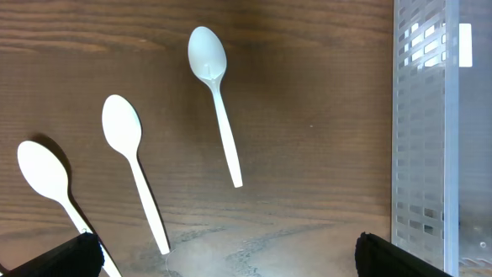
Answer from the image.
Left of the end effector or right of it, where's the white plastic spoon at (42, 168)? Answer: left
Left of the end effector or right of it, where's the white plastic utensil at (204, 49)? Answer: left
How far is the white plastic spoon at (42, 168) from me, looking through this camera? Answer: about 26.9 cm
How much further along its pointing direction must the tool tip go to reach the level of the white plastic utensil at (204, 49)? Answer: about 22.5 cm
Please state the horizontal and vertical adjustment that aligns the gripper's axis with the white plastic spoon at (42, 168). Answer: 18.1 cm left and 6.1 cm down
